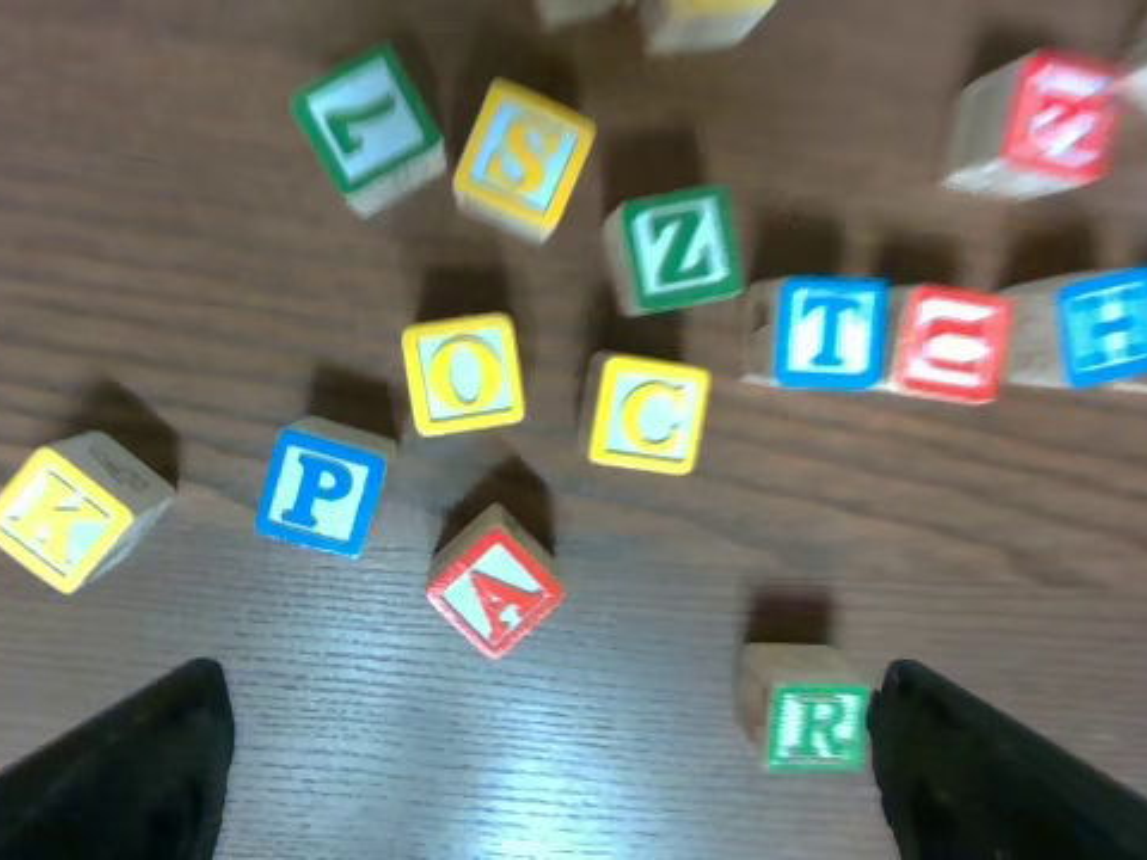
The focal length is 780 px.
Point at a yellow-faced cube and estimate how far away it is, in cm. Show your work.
Location: (531, 139)
Endpoints: (495, 223), (549, 97)
Span in pixels = √((549 − 495)² + (223 − 97)²) = 137 px
True span ≈ 3.5 cm
Distance = focal length × true span ÷ span in pixels = 780 × 3.5 ÷ 137 = 19.9 cm
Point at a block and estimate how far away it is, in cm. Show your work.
Location: (80, 502)
Endpoints: (28, 569), (124, 449)
Span in pixels = √((124 − 28)² + (569 − 449)²) = 154 px
True span ≈ 4.0 cm
Distance = focal length × true span ÷ span in pixels = 780 × 4.0 ÷ 154 = 20.3 cm
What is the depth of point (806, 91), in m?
0.237
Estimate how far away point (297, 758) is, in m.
0.252
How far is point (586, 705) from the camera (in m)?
0.257
